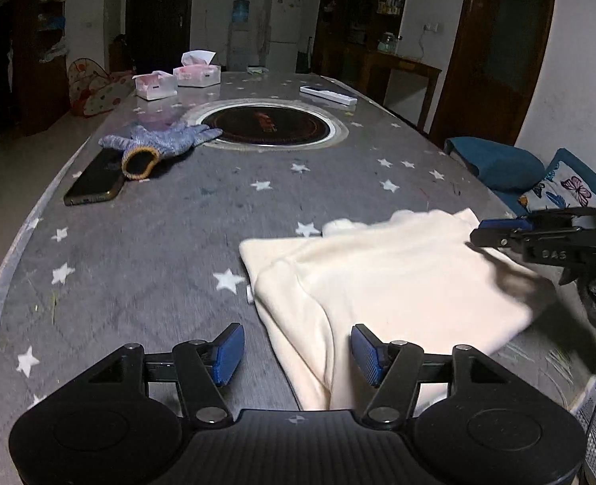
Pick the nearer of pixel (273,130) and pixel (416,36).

pixel (273,130)

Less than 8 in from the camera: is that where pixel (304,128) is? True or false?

False

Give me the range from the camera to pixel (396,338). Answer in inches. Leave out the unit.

7.0

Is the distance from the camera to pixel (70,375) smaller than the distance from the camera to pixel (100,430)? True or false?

False

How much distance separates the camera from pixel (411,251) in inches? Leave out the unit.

9.7

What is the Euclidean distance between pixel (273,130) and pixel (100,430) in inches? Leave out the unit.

19.9

